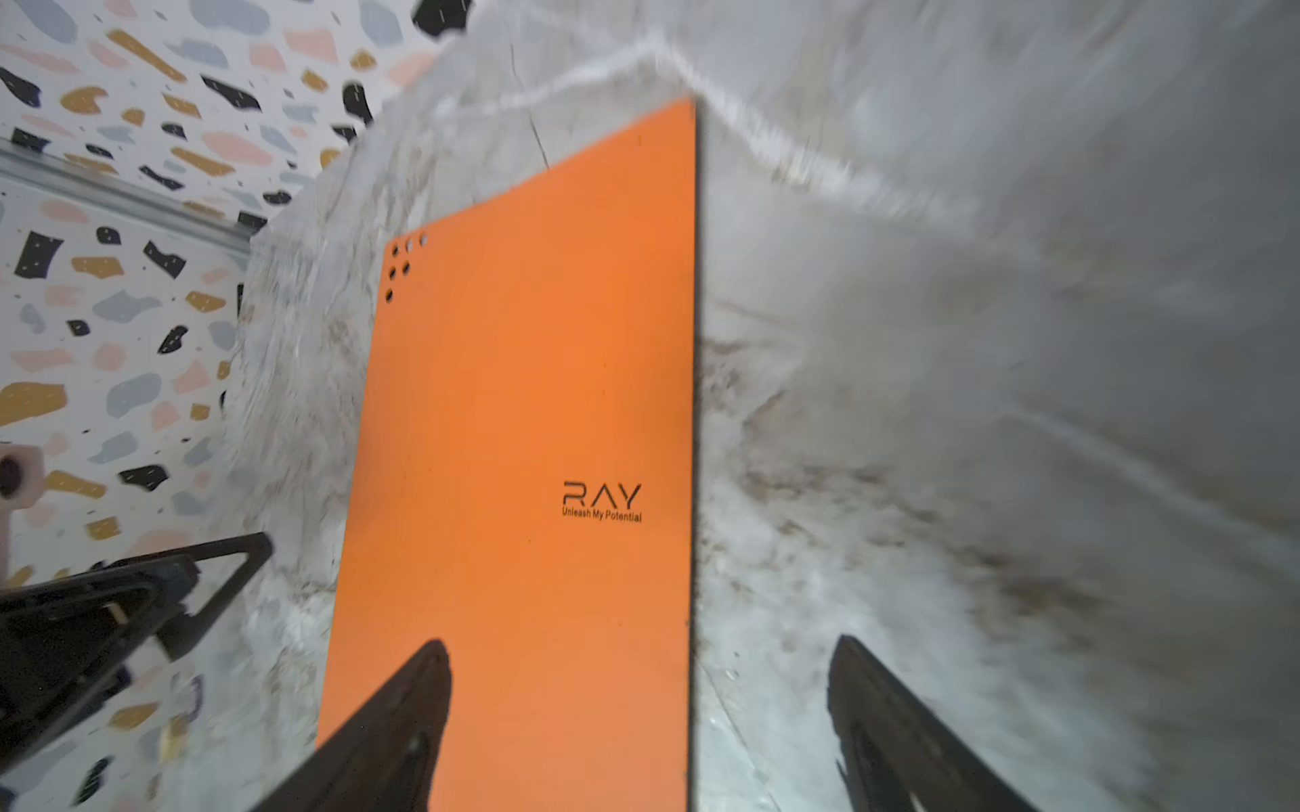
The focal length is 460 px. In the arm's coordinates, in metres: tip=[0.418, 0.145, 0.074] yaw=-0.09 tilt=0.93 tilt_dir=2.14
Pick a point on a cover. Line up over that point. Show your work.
Cover: at (536, 458)
Going straight down, the gripper lands at: (764, 609)
Error right in the picture ≈ -0.100 m
Error up in the picture ≈ 0.050 m
Picture right, in the arm's axes = (cos(yaw), sin(yaw)) = (cos(-0.09), sin(-0.09)) = (0.996, -0.090)
Picture up, in the arm's axes = (-sin(yaw), cos(yaw)) = (0.090, 0.996)
Move = error right × picture right + error up × picture up = -0.100 × (0.996, -0.090) + 0.050 × (0.090, 0.996) = (-0.095, 0.059) m
New position = tip + move = (0.418, 0.145) + (-0.095, 0.059) = (0.323, 0.204) m
Distance to move = √((-0.095)² + 0.059²) = 0.112 m
Lined up before moving (within 0.02 m)? 0.112 ≥ 0.02, so no
